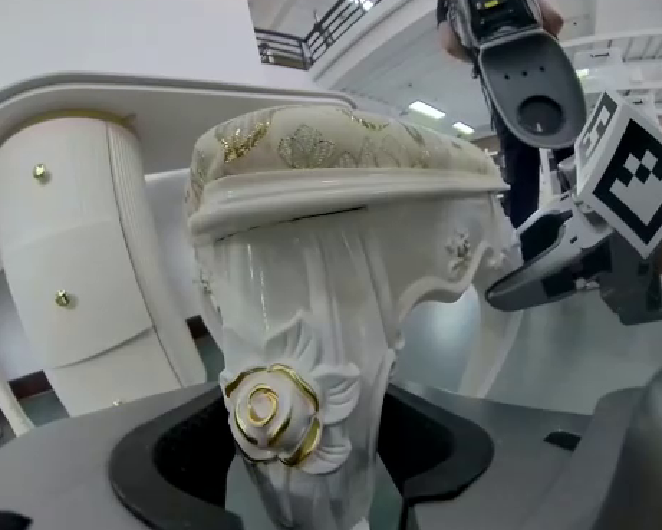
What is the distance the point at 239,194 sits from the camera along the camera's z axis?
0.082 meters

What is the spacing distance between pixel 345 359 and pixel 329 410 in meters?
0.020

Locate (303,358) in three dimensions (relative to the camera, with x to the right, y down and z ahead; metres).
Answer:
(-0.010, 0.035, 0.076)

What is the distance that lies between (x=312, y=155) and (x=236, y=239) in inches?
2.09

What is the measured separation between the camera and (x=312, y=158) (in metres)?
0.098

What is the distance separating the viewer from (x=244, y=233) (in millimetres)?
86

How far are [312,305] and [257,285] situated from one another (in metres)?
0.024

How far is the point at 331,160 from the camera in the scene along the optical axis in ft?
0.339

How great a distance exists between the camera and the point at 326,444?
6.3cm

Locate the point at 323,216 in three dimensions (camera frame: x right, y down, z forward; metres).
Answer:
(-0.003, -0.022, 0.096)

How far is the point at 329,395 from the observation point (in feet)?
0.226

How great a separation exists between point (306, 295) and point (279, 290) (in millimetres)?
11

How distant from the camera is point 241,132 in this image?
8.3cm

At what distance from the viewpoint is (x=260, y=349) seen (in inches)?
3.08

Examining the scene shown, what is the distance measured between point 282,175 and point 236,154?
0.072ft

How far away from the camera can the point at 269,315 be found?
82 mm

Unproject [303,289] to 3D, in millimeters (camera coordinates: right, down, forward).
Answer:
(-11, 10, 87)

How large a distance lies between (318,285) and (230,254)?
4.1 centimetres
